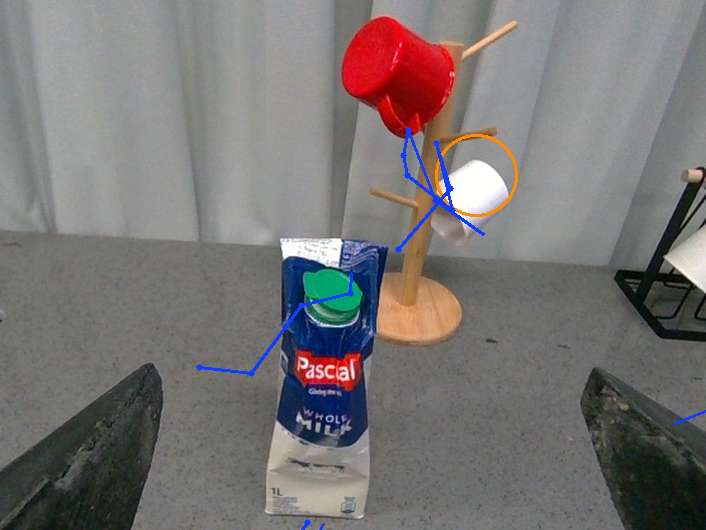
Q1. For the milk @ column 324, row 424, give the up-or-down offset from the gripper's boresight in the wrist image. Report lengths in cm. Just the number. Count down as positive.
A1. +14.3

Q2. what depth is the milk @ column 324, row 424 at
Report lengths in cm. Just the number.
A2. 28.9

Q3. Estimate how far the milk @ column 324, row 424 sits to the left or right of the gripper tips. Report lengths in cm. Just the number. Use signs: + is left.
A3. +0.8

